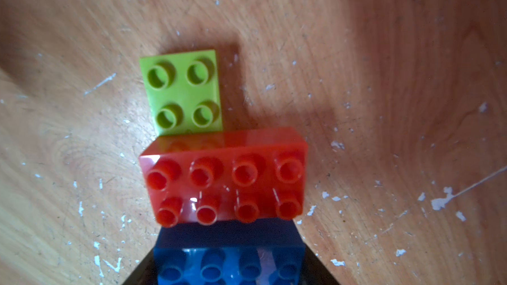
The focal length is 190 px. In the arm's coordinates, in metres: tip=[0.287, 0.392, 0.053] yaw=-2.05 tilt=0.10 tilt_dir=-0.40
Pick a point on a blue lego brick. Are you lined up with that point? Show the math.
Blue lego brick: at (251, 262)
Spot straight below the gripper: (232, 207)
Offset right in the image ≈ 0.008 m
Offset up in the image ≈ 0.012 m (measured in the arm's xy plane; from this camera angle, the point appears below the landing spot)
Image right, in the arm's axes = (cos(yaw), sin(yaw)) = (cos(-2.05), sin(-2.05)) = (-0.461, -0.887)
Image up, in the arm's axes = (-sin(yaw), cos(yaw)) = (0.887, -0.461)
Move = offset right * image right + offset up * image up = 0.008 * (-0.461, -0.887) + 0.012 * (0.887, -0.461) = (0.007, -0.013) m
Target = tip + move = (0.287, 0.392) + (0.007, -0.013) = (0.294, 0.379) m
Length of the move = sqrt(0.007^2 + (-0.013)^2) = 0.015 m
Lined up (within 0.02 m)? 0.015 < 0.02, so yes
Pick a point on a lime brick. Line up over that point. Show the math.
Lime brick: at (180, 76)
Spot straight below the gripper: (232, 207)
Offset right in the image ≈ -0.022 m
Offset up in the image ≈ 0.079 m
Image right, in the arm's axes = (cos(yaw), sin(yaw)) = (cos(-2.05), sin(-2.05)) = (-0.461, -0.887)
Image up, in the arm's axes = (-sin(yaw), cos(yaw)) = (0.887, -0.461)
Move = offset right * image right + offset up * image up = -0.022 * (-0.461, -0.887) + 0.079 * (0.887, -0.461) = (0.080, -0.017) m
Target = tip + move = (0.287, 0.392) + (0.080, -0.017) = (0.367, 0.375) m
Length of the move = sqrt(0.080^2 + (-0.017)^2) = 0.082 m
Lined up to begin with (within 0.02 m)? 0.082 >= 0.02, so no
